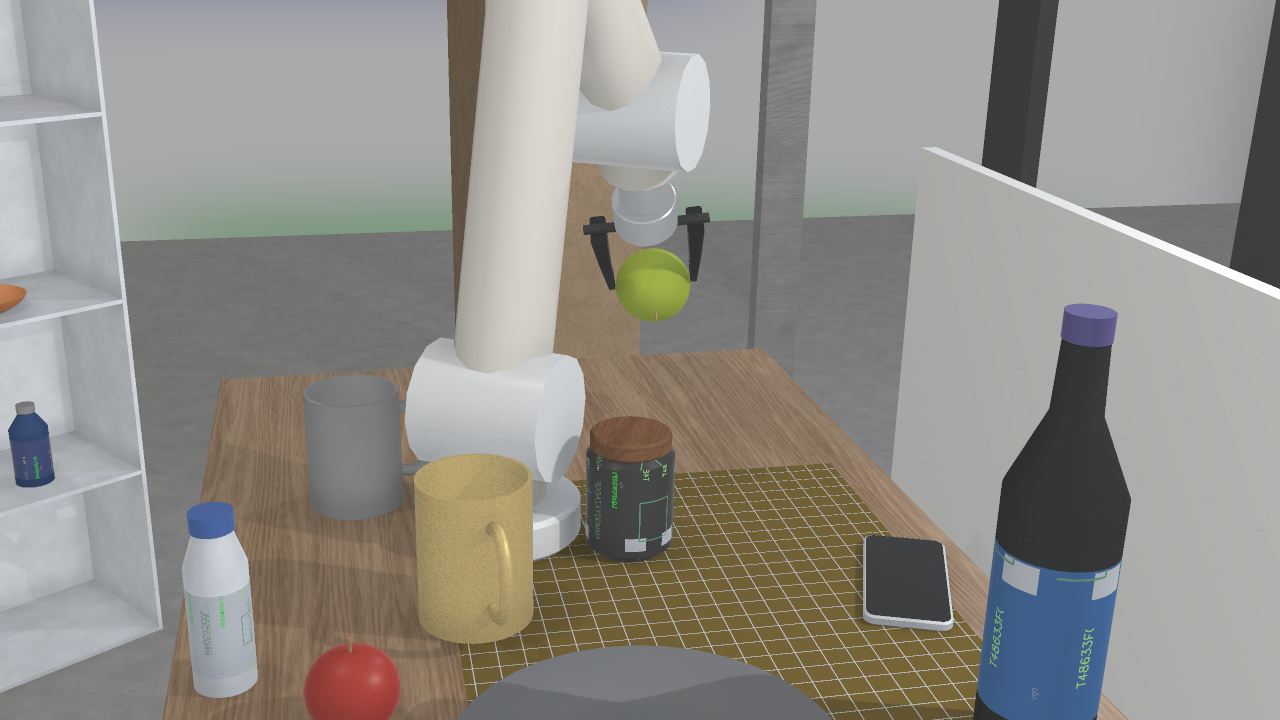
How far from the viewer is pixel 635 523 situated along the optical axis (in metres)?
1.091

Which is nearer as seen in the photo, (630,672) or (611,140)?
(630,672)

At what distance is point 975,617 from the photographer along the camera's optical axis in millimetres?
1035

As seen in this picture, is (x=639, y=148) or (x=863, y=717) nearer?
(x=863, y=717)

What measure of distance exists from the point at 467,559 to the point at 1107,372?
0.458m

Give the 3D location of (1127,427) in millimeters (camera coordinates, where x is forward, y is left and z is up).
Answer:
(1228, -450, -62)

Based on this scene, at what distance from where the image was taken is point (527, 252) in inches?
42.19

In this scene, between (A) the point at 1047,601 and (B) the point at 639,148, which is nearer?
(A) the point at 1047,601

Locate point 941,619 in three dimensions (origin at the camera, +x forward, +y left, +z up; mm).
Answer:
(1014, -230, -198)

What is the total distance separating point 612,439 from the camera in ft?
3.557

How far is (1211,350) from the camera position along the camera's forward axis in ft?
3.623

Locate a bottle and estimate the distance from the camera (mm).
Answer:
[218, 603], 888 mm

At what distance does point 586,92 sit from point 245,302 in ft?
11.387

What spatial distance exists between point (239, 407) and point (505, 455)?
1.542 feet

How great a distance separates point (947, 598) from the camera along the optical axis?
1045 millimetres

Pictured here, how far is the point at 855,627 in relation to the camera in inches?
40.02

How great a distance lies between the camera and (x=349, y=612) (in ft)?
3.353

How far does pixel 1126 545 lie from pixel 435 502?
669mm
